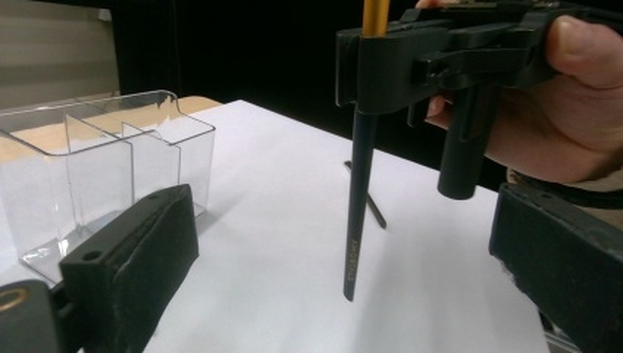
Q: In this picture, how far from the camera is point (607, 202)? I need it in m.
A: 0.198m
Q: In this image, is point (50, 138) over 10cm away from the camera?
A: Yes
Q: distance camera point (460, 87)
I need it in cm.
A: 11.7cm
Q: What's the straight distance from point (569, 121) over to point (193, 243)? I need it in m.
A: 0.202m
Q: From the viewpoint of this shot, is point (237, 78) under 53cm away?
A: No
